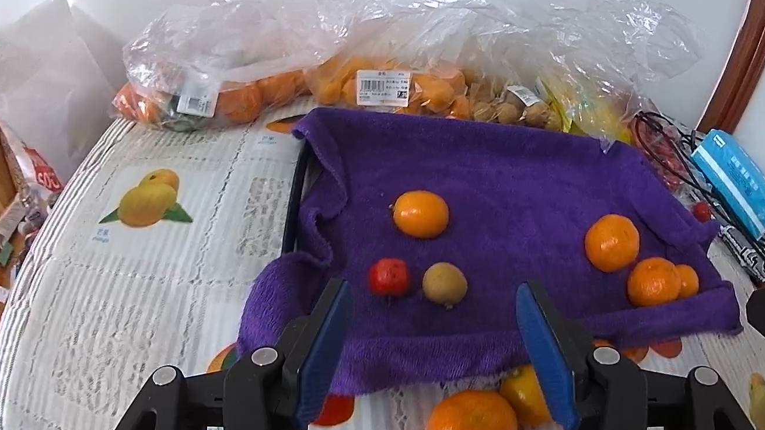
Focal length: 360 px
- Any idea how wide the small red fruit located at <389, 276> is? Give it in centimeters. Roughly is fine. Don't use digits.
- two centimetres
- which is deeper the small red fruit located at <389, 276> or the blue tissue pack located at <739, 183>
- the blue tissue pack
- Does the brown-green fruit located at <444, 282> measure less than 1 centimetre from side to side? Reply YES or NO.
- NO
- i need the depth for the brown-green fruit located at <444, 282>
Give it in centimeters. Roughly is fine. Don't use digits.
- twenty centimetres
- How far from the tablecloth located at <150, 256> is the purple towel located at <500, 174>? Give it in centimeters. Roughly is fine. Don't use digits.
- twenty-nine centimetres
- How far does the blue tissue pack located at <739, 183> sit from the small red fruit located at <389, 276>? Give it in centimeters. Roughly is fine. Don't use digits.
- forty-five centimetres
